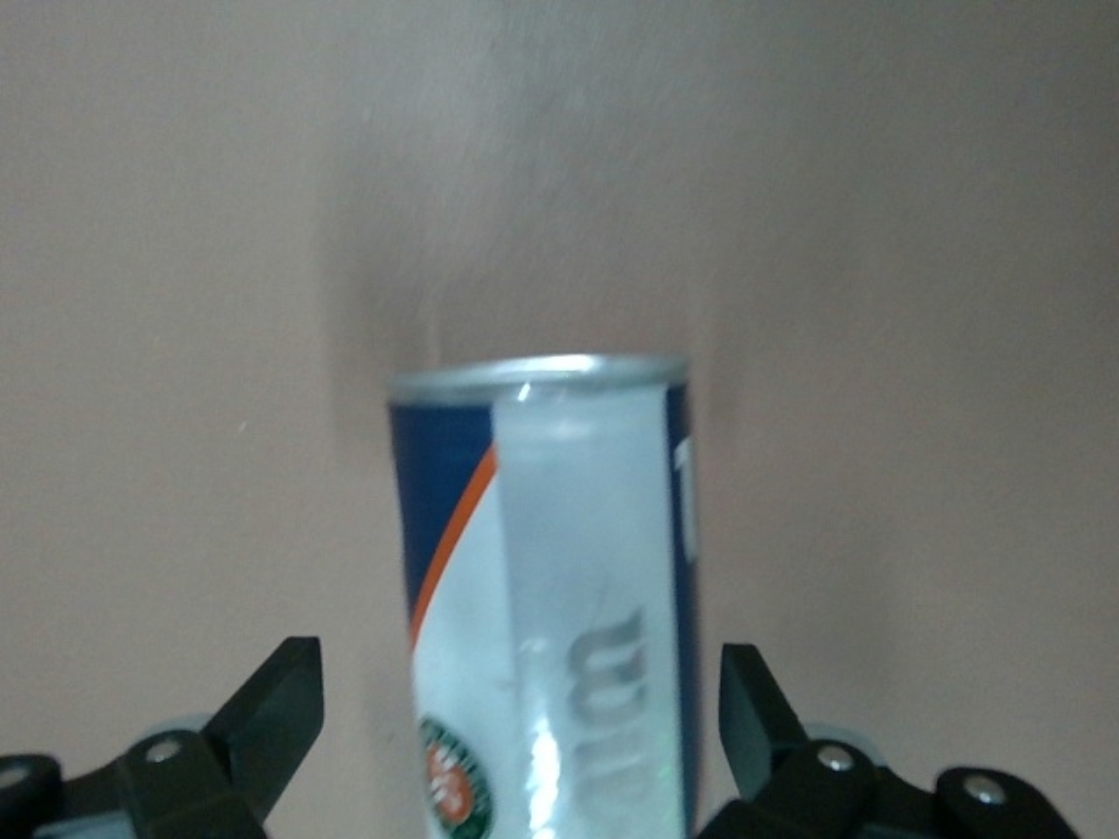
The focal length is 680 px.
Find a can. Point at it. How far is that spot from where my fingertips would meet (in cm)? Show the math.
Where the fingertips would meet: pixel (522, 683), depth ≈ 16.4 cm
Can: pixel (546, 467), depth ≈ 13.5 cm
Ahead = object depth - fingertip depth = 13.5 - 16.4 = -2.9 cm
Right of the fingertips ≈ 0.7 cm
Down from the fingertips ≈ -5.4 cm
Straight-line distance = √(ahead² + right² + down²) = √((-2.9)² + 0.7² + (-5.4)²) = 6.2 cm
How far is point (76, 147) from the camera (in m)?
0.201
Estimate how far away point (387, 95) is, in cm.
19.4
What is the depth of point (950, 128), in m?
0.188
